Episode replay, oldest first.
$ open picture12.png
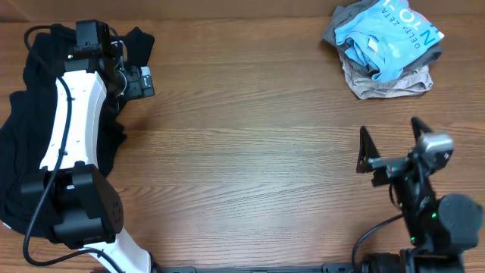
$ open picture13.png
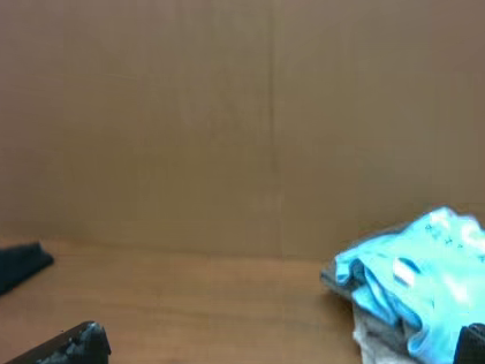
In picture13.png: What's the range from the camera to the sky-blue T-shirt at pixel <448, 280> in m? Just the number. 0.424
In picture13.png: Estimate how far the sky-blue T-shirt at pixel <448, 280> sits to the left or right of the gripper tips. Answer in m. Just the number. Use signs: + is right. +0.189
